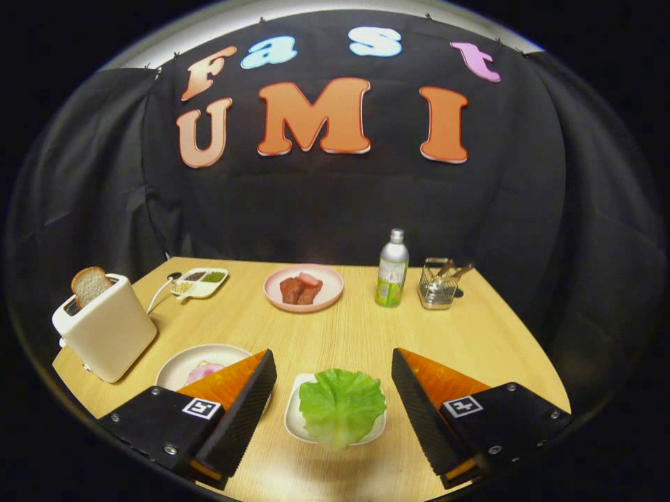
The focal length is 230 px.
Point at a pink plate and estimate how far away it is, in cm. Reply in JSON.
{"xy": [333, 291], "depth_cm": 56.7}
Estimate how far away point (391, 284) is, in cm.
47.3
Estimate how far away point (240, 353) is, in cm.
33.2
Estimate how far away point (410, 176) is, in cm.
63.9
